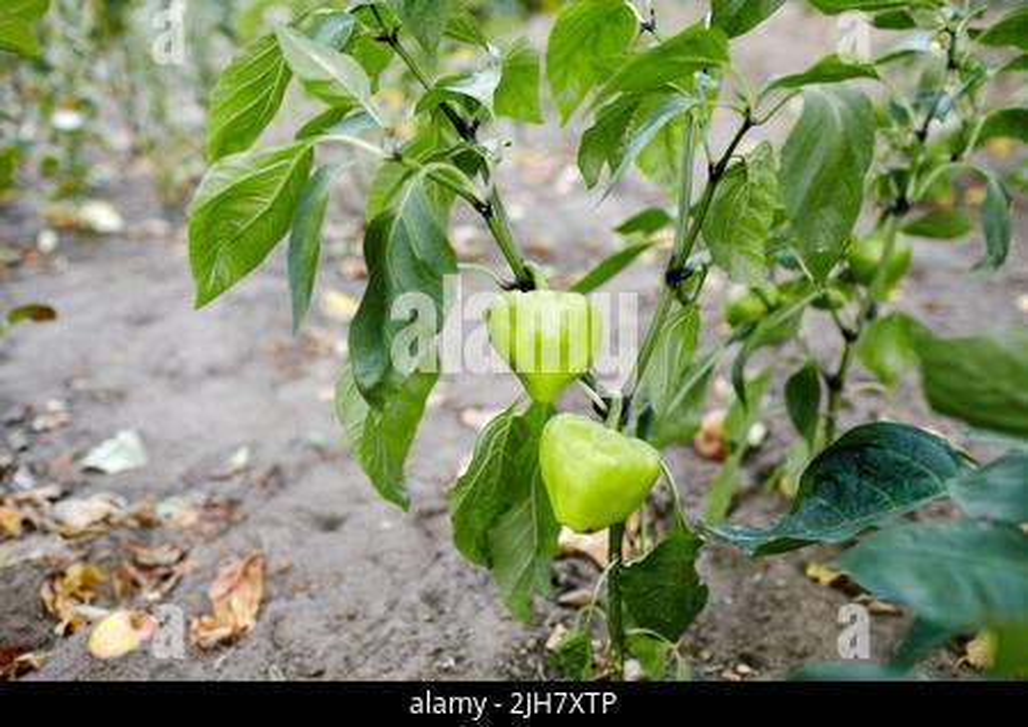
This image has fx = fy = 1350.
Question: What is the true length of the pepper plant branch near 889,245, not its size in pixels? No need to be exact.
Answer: 12 inches

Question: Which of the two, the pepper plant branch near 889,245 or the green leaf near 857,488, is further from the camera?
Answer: the pepper plant branch

